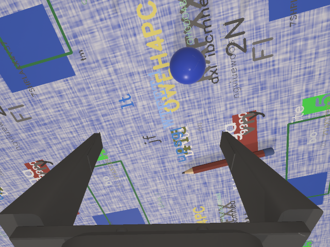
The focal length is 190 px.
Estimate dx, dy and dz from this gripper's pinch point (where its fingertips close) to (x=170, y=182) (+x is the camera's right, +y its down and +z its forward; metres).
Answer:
(0.011, 0.069, 0.098)

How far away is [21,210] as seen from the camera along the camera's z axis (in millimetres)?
82

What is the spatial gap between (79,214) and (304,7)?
0.38 metres

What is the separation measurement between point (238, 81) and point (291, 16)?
0.236 ft

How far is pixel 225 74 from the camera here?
0.20 metres

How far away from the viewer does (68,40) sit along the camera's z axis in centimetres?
18.2

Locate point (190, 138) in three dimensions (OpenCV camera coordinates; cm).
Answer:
(3.2, 1.9, 23.2)

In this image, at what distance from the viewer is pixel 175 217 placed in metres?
0.30

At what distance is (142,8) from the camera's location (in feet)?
0.56

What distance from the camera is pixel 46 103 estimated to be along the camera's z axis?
0.689 ft

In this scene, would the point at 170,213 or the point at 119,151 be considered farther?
the point at 170,213

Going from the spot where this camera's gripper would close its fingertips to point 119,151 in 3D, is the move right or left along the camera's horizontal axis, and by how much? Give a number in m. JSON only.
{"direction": "left", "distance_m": 0.054}

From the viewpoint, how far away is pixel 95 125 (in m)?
0.22

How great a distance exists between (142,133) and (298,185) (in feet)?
0.76

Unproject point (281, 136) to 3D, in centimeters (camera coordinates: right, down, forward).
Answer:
(14.3, 1.7, 23.2)

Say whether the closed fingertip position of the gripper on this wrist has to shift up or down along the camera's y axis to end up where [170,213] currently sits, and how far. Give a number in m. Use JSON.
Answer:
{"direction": "down", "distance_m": 0.125}

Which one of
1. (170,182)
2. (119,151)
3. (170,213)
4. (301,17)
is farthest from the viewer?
(170,213)

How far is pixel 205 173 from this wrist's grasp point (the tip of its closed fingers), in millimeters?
121

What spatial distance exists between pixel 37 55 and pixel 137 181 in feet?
0.62

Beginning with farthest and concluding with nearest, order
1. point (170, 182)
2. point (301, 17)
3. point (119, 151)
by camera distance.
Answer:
point (170, 182) → point (119, 151) → point (301, 17)

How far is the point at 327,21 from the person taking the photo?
176 millimetres

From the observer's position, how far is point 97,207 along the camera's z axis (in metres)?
0.28

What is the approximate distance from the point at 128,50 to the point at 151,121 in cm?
8.1

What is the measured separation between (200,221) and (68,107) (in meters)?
0.25

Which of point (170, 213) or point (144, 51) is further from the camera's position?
point (170, 213)

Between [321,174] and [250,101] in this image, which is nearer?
[250,101]

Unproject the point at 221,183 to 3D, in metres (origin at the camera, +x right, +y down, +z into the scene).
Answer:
(0.079, 0.084, 0.265)
